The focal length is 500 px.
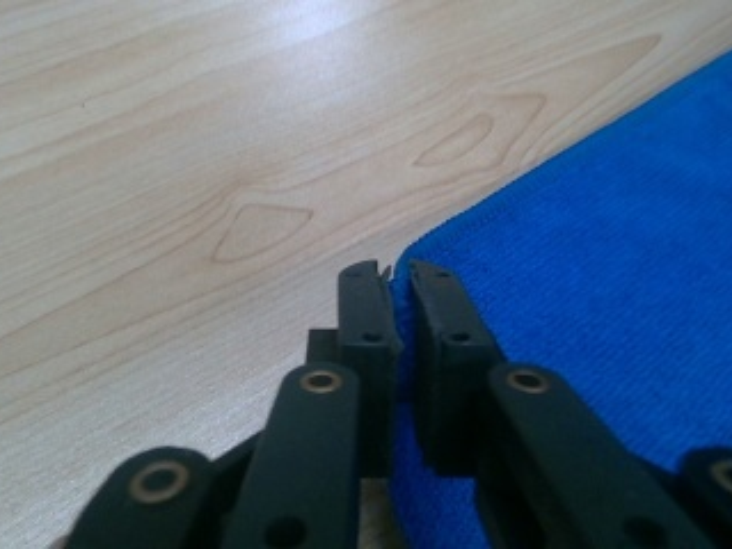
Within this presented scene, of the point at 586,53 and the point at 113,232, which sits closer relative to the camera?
the point at 113,232

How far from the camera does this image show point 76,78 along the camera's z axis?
0.15m

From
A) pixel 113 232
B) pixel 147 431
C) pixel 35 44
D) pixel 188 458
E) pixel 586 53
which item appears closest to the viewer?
pixel 188 458

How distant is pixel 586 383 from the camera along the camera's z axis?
111 millimetres

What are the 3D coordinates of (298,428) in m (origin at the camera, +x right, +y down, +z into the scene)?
(-0.008, 0.019, 0.061)

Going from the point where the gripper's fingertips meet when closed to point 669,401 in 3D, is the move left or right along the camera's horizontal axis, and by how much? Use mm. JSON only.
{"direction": "right", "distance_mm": 62}

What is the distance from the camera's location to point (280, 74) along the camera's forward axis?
0.545 feet

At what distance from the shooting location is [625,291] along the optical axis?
131 mm

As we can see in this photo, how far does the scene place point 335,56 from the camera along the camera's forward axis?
174 mm

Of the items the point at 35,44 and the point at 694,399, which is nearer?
the point at 694,399

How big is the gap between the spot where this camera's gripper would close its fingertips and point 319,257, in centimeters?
3.0

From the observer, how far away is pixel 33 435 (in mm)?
105

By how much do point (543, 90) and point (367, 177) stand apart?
8.0 cm

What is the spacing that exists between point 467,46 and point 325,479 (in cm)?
17.7

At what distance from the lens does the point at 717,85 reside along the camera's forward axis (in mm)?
191

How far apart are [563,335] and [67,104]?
156 mm

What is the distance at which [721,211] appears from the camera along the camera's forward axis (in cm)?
15.7

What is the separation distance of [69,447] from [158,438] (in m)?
0.02

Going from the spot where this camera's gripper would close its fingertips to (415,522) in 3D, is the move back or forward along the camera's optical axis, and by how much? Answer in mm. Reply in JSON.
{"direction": "back", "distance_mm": 25}

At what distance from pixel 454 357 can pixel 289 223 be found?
3.02 inches

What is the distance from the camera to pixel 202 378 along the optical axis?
0.381 feet

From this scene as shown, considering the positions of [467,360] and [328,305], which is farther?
[328,305]

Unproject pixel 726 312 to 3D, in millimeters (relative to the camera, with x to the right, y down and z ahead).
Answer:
(92, 10, 131)

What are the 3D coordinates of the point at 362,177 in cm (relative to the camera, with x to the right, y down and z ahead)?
(-0.1, -3.0, 15.1)

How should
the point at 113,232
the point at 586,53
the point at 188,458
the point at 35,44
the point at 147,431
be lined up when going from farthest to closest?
the point at 586,53
the point at 35,44
the point at 113,232
the point at 147,431
the point at 188,458

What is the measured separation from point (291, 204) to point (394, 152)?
39 mm

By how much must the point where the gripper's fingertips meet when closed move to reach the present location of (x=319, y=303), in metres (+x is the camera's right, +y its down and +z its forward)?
(-0.016, 0.000, 0.016)
